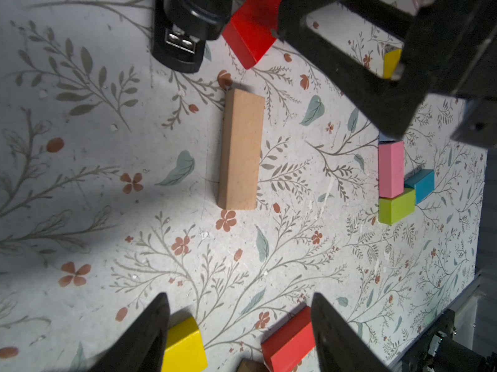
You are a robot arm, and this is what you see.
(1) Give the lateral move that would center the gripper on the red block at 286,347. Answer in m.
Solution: right: 0.041 meters
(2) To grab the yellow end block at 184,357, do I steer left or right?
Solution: left
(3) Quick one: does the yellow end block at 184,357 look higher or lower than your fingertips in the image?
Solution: lower
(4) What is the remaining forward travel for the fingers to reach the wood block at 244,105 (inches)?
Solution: 3.3 inches
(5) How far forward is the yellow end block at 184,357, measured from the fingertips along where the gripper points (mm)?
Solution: 10 millimeters
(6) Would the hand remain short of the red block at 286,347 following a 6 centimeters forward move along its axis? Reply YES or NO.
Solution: NO
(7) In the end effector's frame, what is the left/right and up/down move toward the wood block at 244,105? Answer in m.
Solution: right: 0.004 meters; up: 0.070 meters
